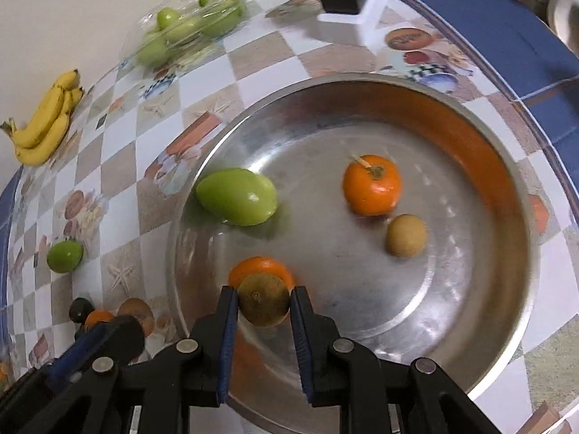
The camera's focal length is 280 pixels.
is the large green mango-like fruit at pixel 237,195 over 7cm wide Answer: Nope
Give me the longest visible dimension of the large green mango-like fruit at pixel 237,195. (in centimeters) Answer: My estimate is 5.7cm.
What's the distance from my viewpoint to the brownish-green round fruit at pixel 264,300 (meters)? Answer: The depth is 0.122m.
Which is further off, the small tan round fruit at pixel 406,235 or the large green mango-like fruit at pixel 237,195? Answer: I'd go with the large green mango-like fruit.
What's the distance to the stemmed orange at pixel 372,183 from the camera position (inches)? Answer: Approximately 5.6in.
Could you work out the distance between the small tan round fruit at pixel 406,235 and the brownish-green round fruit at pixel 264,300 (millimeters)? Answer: Close to 85mm.
